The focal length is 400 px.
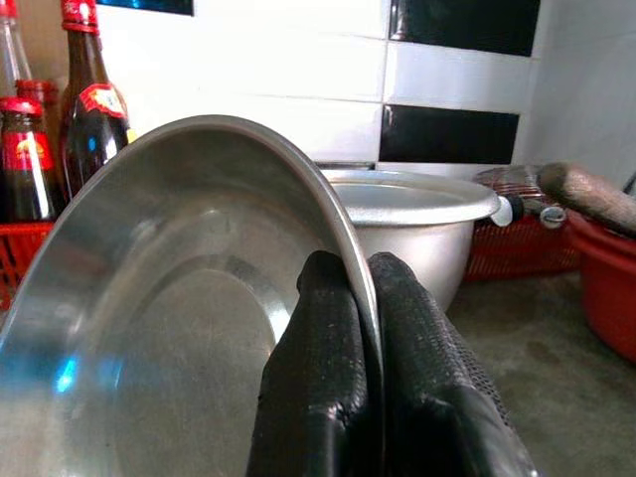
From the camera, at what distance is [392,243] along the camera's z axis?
265 mm

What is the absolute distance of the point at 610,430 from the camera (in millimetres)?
254

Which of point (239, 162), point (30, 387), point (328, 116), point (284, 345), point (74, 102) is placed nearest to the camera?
point (284, 345)

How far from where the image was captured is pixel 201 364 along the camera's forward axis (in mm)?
142

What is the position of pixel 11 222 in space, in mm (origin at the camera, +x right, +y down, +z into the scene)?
(-277, -11, 362)

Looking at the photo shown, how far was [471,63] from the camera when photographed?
0.668m

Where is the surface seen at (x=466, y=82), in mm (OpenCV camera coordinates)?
(248, -254, 675)

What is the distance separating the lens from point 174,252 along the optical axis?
0.169 metres

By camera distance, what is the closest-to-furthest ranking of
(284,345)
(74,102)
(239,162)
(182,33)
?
(284,345) → (239,162) → (74,102) → (182,33)

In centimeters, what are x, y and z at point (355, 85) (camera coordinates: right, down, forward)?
(5.6, -23.0, 62.6)

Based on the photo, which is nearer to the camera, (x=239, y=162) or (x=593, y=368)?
(x=239, y=162)

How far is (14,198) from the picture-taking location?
35.8cm

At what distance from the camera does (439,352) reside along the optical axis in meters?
0.061

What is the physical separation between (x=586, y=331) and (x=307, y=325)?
1.343 ft

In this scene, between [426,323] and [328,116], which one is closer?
[426,323]

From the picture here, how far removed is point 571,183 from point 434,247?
0.109 metres

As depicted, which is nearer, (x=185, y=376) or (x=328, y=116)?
(x=185, y=376)

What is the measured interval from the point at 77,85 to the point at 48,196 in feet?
0.339

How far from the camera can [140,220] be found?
0.565ft

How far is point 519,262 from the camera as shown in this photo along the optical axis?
0.486 metres

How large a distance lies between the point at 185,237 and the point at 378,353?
120mm

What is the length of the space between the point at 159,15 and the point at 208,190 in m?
0.484

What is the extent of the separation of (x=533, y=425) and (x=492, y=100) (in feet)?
1.936
